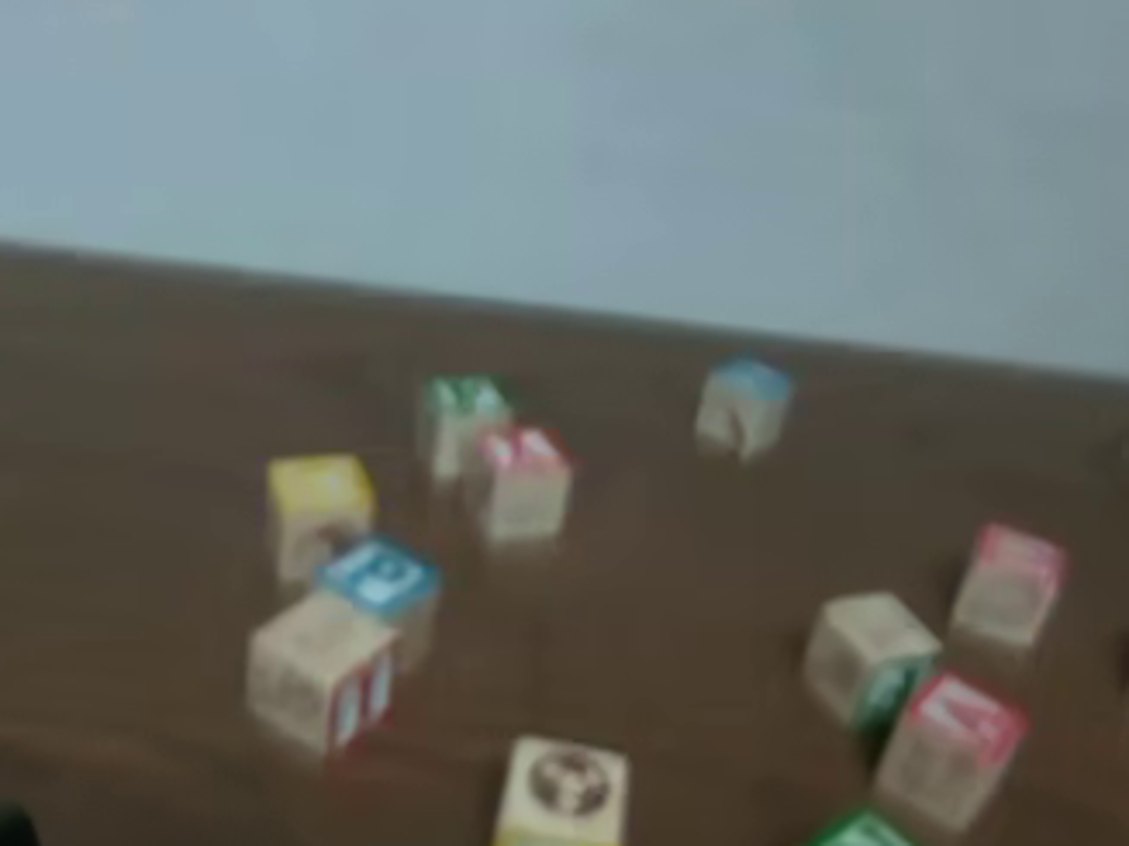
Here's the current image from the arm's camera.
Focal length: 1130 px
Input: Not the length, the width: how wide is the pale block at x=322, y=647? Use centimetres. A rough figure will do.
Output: 4 cm
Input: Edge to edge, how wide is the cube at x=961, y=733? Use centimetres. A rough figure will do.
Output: 3 cm
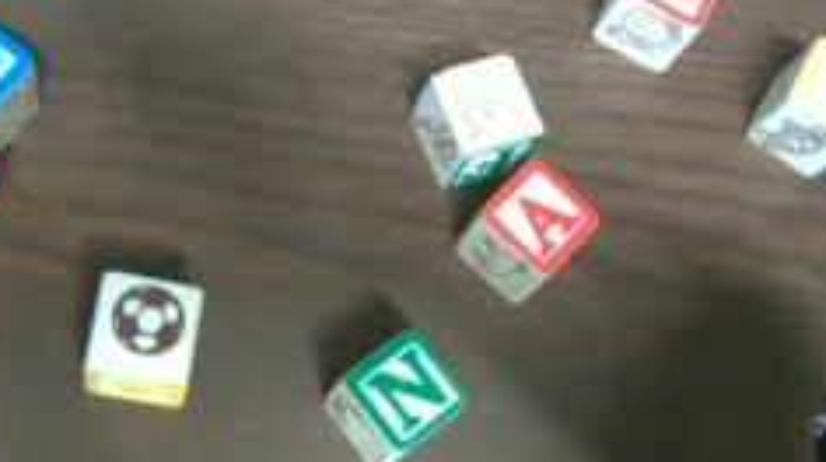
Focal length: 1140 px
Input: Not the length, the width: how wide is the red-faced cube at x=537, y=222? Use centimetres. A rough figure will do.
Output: 4 cm
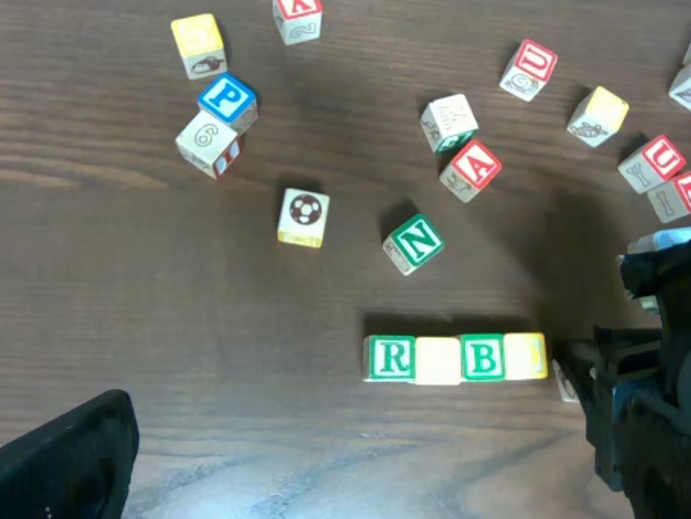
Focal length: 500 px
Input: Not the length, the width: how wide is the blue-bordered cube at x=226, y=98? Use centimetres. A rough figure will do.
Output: 4 cm
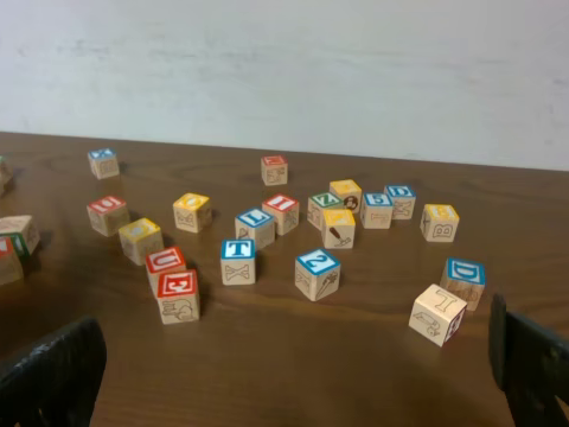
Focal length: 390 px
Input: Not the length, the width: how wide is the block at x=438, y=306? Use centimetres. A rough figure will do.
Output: 4 cm
